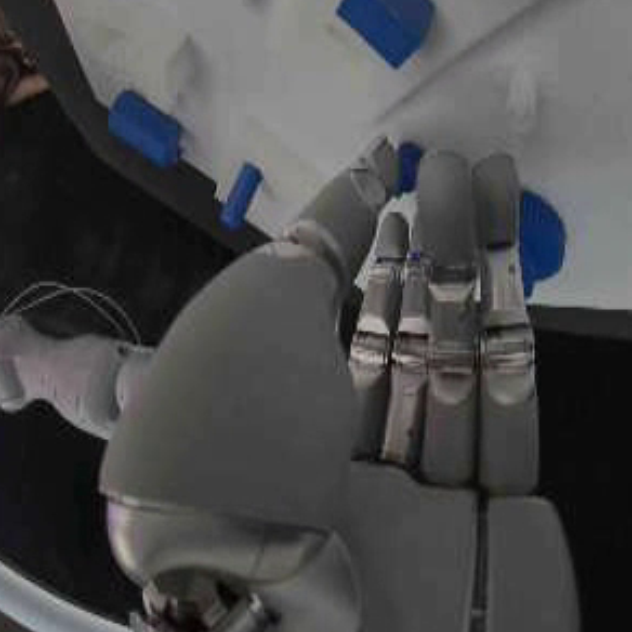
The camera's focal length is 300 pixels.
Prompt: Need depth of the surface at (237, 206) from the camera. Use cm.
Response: About 18.7 cm from the camera.

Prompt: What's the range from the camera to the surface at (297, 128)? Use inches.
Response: About 5.9 in from the camera.

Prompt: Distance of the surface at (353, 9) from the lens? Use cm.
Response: That's 5.6 cm.

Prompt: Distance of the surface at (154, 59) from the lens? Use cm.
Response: Looks like 11.4 cm.

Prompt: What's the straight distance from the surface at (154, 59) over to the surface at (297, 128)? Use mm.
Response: 85 mm or so.

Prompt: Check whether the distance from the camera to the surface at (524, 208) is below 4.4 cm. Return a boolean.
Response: False

